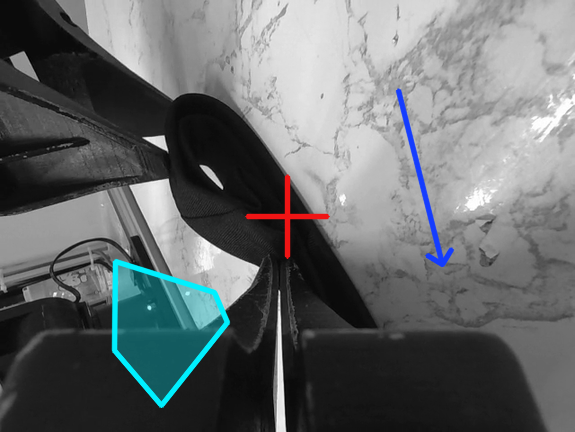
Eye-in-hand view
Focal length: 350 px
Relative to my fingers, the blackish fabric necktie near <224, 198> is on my left.
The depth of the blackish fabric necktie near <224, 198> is 145 mm.
